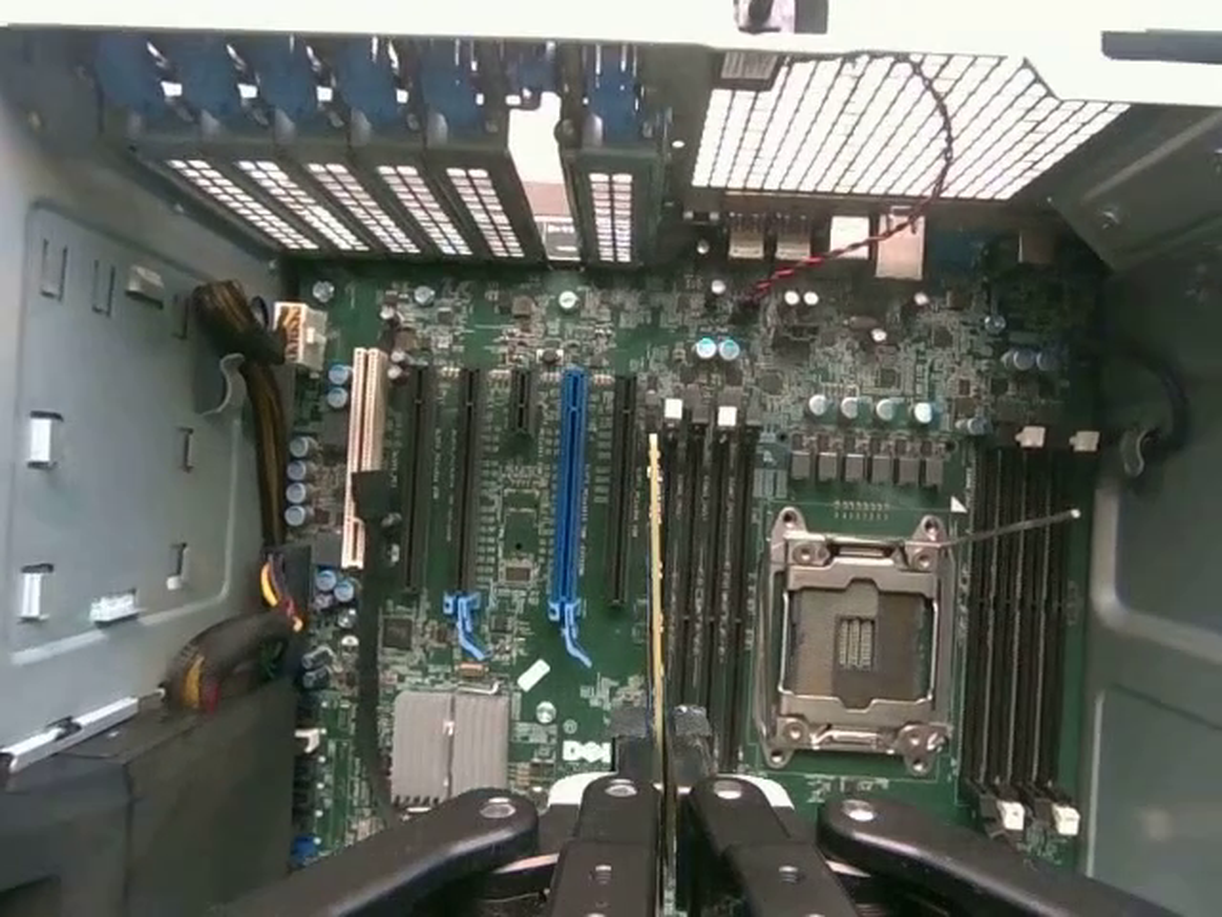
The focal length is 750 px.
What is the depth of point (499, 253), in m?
0.287
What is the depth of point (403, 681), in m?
0.303
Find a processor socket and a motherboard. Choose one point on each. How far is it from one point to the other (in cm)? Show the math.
Processor socket: pixel (854, 631), depth ≈ 29.5 cm
Motherboard: pixel (846, 421), depth ≈ 29.9 cm
Difference across the image ≈ 8.3 cm
Depth difference = 29.9 − 29.5 = 0.4 cm
Straight-line distance = √(difference across the image² + depth difference²) = √(8.3² + 0.4²) = 8.3 cm
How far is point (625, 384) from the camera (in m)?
0.293
